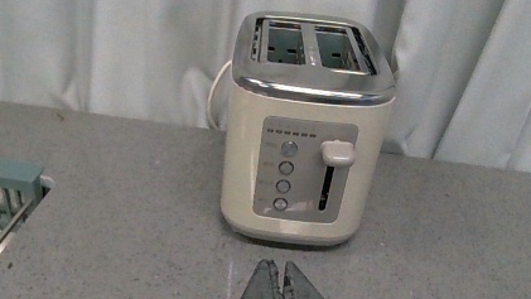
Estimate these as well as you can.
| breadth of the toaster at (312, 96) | 14 cm |
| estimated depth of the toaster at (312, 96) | 43 cm |
